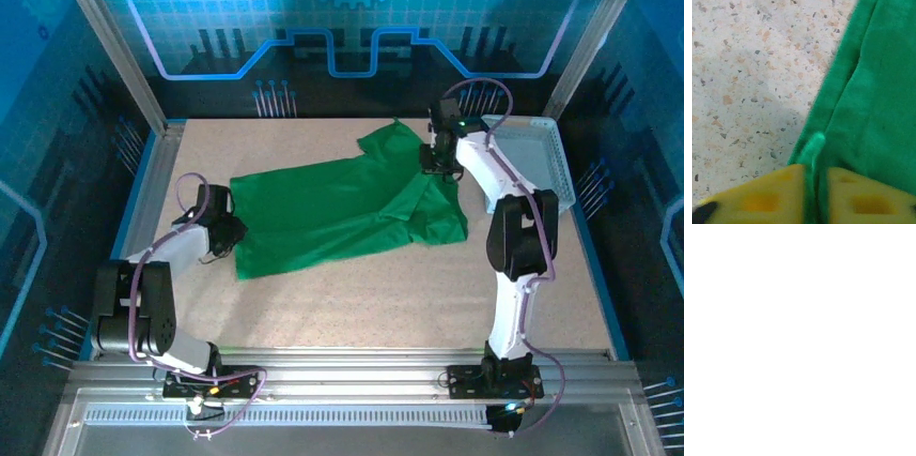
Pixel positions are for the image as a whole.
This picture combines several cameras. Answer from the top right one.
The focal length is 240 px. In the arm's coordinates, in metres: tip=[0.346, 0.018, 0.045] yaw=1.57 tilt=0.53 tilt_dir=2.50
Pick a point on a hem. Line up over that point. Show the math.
Hem: at (813, 150)
Where the gripper would land: (793, 153)
Gap right in the image ≈ 0.009 m
Gap up in the image ≈ 0.002 m
Image right, in the arm's axes = (cos(yaw), sin(yaw)) = (cos(1.57), sin(1.57)) = (0.001, 1.000)
Image up, in the arm's axes = (-sin(yaw), cos(yaw)) = (-1.000, 0.001)
Move = gap right × image right + gap up × image up = 0.009 × (0.001, 1.000) + 0.002 × (-1.000, 0.001) = (-0.002, 0.009) m
Target = tip + move = (0.346, 0.018) + (-0.002, 0.009) = (0.344, 0.027) m
Distance to move = √((-0.002)² + 0.009²) = 0.009 m
Lined up before the move (within 0.02 m)? 0.009 < 0.02, so yes
